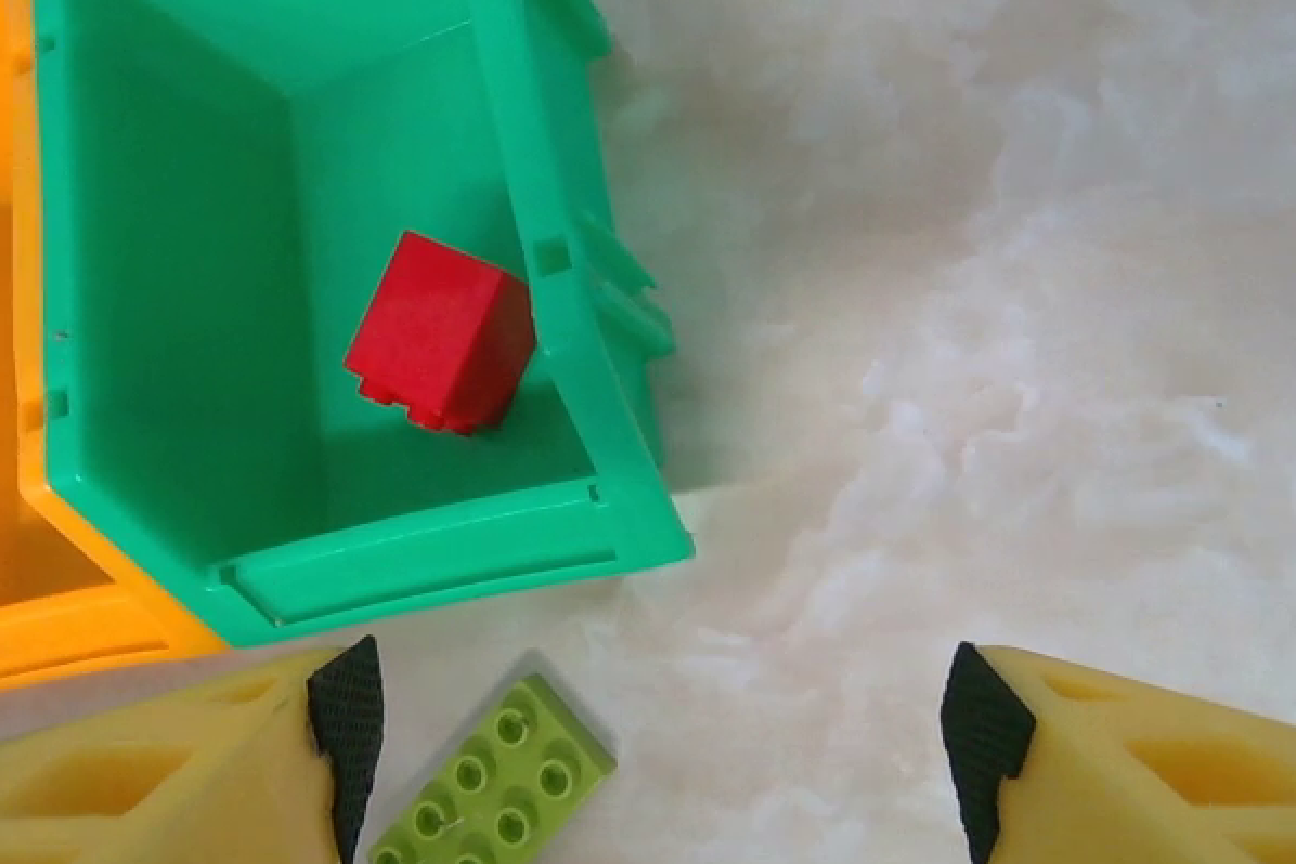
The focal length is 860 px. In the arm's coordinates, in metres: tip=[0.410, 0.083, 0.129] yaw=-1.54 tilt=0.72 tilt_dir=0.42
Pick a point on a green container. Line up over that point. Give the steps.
Green container: at (590, 360)
Spot straight below the gripper: (817, 611)
Error right in the picture ≈ -0.027 m
Error up in the picture ≈ 0.048 m
Picture right, in the arm's axes = (cos(yaw), sin(yaw)) = (cos(-1.54), sin(-1.54)) = (0.031, -1.000)
Picture up, in the arm's axes = (-sin(yaw), cos(yaw)) = (1.000, 0.031)
Move = error right * picture right + error up * picture up = -0.027 * (0.031, -1.000) + 0.048 * (1.000, 0.031) = (0.047, 0.028) m
New position = tip + move = (0.410, 0.083) + (0.047, 0.028) = (0.457, 0.111) m
Length of the move = sqrt(0.047^2 + 0.028^2) = 0.055 m
Lined up already (within 0.02 m)? 0.055 >= 0.02, so no
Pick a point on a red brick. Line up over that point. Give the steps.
Red brick: at (443, 332)
Spot straight below the gripper: (817, 611)
Error right in the picture ≈ -0.081 m
Error up in the picture ≈ 0.067 m
Picture right, in the arm's axes = (cos(yaw), sin(yaw)) = (cos(-1.54), sin(-1.54)) = (0.031, -1.000)
Picture up, in the arm's axes = (-sin(yaw), cos(yaw)) = (1.000, 0.031)
Move = error right * picture right + error up * picture up = -0.081 * (0.031, -1.000) + 0.067 * (1.000, 0.031) = (0.064, 0.083) m
New position = tip + move = (0.410, 0.083) + (0.064, 0.083) = (0.474, 0.166) m
Length of the move = sqrt(0.064^2 + 0.083^2) = 0.105 m
Lined up already (within 0.02 m)? 0.105 >= 0.02, so no
